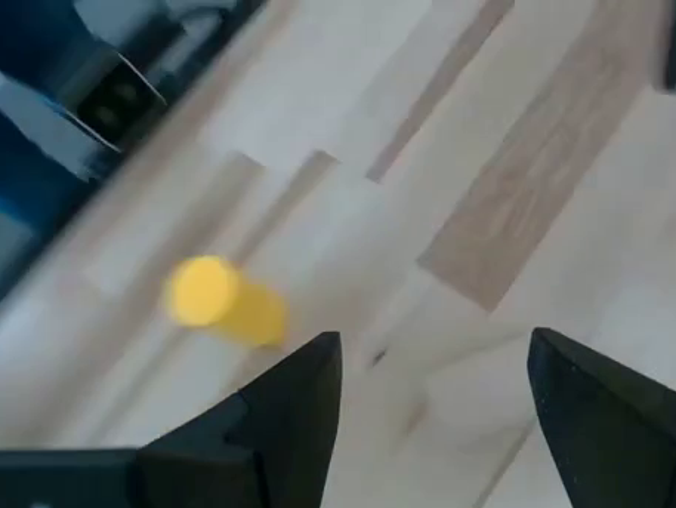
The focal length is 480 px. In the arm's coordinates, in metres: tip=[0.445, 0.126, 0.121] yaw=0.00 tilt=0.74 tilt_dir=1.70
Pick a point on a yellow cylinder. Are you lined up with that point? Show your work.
Yellow cylinder: at (218, 302)
Going straight down, the gripper lands at: (442, 409)
Error right in the image ~ -0.086 m
Error up in the image ~ 0.036 m
Image right, in the arm's axes = (cos(yaw), sin(yaw)) = (cos(0.00), sin(0.00)) = (1.000, 0.000)
Image up, in the arm's axes = (-sin(yaw), cos(yaw)) = (0.000, 1.000)
Move = error right * image right + error up * image up = -0.086 * (1.000, 0.000) + 0.036 * (0.000, 1.000) = (-0.086, 0.036) m
New position = tip + move = (0.445, 0.126) + (-0.086, 0.036) = (0.359, 0.162) m
Length of the move = sqrt((-0.086)**2 + 0.036**2) = 0.093 m
Lined up (within 0.02 m)? 0.093 >= 0.02, so no
